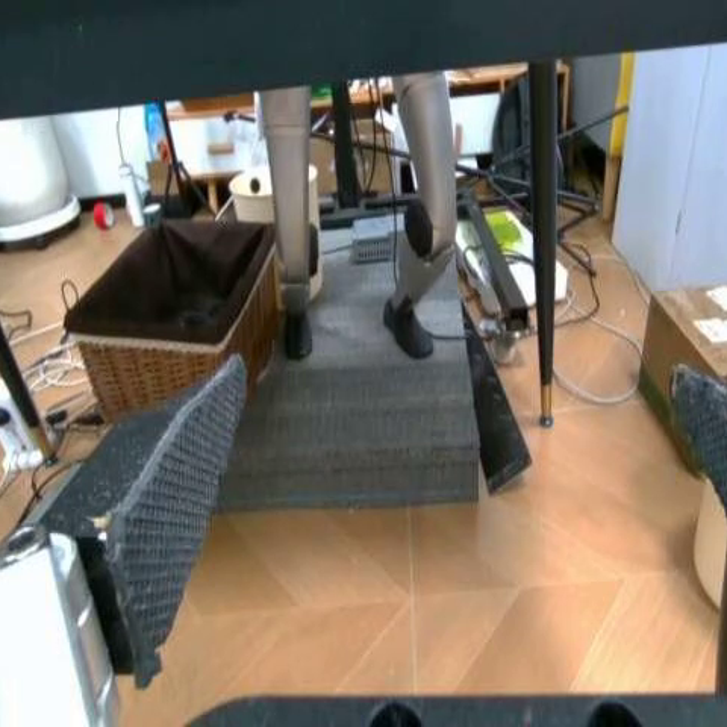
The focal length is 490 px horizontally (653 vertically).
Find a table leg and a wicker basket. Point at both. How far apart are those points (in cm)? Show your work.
Table leg: at (541, 253), depth ≈ 104.1 cm
Wicker basket: at (134, 371), depth ≈ 105.8 cm
Gap across the image ≈ 89.2 cm
Depth gap = 105.8 - 104.1 = 1.7 cm
Distance = sqrt(gap across the image^2 + depth gap^2) = sqrt(89.2^2 + 1.7^2) = 89.2 cm
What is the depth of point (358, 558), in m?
1.026
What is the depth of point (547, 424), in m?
1.285
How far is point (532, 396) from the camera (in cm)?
136.9
